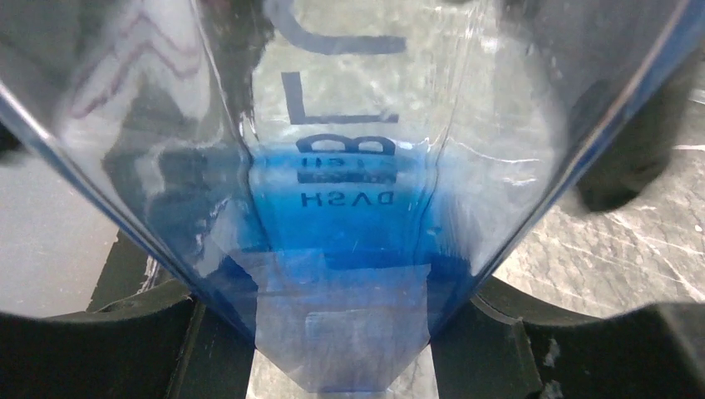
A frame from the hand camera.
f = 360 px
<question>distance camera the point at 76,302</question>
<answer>0.316 metres.</answer>
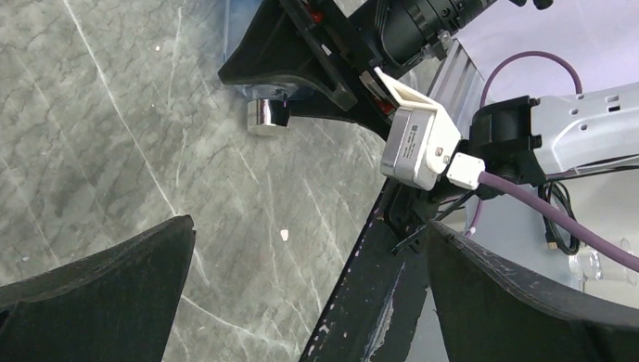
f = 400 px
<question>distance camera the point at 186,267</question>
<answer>0.146 metres.</answer>
